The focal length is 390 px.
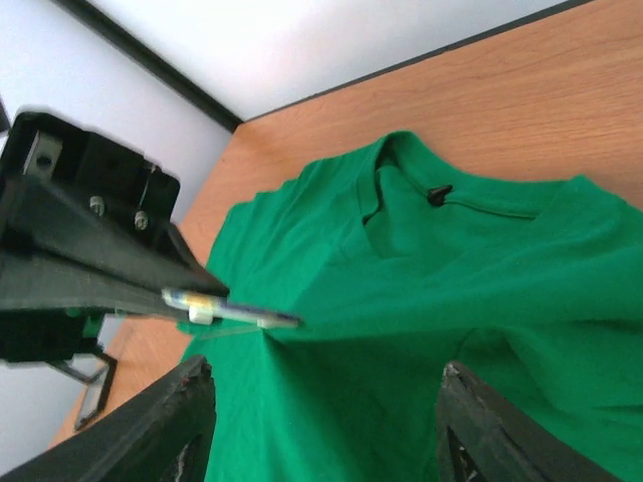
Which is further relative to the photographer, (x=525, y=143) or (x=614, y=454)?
(x=525, y=143)

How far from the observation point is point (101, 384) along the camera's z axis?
53.7cm

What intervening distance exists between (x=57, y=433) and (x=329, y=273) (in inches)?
23.85

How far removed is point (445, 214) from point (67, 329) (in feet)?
0.676

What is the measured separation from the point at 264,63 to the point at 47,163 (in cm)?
43.9

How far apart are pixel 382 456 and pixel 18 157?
20.8cm

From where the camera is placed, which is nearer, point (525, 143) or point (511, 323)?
point (511, 323)

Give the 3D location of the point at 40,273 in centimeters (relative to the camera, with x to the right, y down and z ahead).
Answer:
(-9.8, 1.2, 13.6)

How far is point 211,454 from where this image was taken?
0.290m

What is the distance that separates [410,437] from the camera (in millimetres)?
184

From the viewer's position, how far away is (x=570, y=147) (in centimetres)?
20.1

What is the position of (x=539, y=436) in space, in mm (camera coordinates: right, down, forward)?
(33, 30, 60)

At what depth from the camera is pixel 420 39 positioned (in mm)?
375

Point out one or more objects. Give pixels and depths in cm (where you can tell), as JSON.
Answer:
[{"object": "brooch", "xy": [229, 306]}, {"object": "shirt", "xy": [452, 291]}, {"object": "dark collar label", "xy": [439, 194], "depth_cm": 24.6}]

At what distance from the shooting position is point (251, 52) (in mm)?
534

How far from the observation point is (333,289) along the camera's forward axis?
0.879 ft

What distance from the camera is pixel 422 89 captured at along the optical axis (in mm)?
332

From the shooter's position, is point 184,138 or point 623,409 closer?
point 623,409
